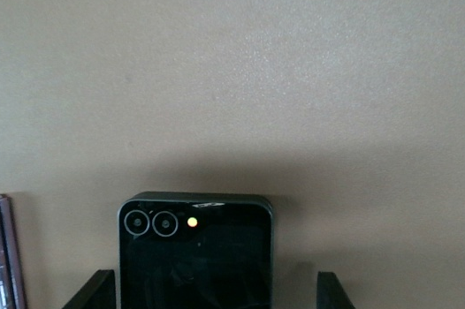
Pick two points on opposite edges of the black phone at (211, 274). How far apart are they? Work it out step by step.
Real span ≈ 6.9 cm
Edges: (120, 274), (271, 274)
Apparent span = 271 - 120 = 151 px
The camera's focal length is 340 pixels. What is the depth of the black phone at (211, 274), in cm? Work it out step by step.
Distance = focal length * real span / apparent span = 340 * 6.9 / 151 = 15.5 cm
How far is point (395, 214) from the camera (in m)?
0.160
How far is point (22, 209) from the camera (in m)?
0.175
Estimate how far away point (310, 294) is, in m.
0.167
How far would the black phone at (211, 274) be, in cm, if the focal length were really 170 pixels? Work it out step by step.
Distance = focal length * real span / apparent span = 170 * 6.9 / 151 = 7.8 cm
